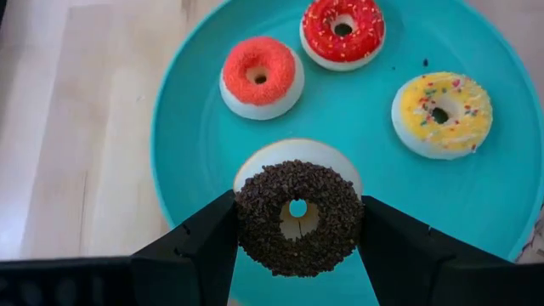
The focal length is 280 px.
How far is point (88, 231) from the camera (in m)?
0.16
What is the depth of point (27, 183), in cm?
17.2
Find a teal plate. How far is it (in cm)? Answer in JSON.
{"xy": [473, 195], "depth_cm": 14.3}
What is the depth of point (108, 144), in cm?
17.4
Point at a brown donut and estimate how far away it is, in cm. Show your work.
Pixel: (303, 256)
Opposite edges: (238, 218), (361, 218)
Apparent span = 361 - 238 = 123 px
True span: about 4.0 cm
Depth = focal length * true span / apparent span = 280 * 4.0 / 123 = 9.1 cm
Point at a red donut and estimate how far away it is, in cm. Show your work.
Pixel: (341, 50)
Opposite edges: (300, 35), (384, 35)
Apparent span = 384 - 300 = 84 px
True span: about 4.8 cm
Depth = focal length * true span / apparent span = 280 * 4.8 / 84 = 16.0 cm
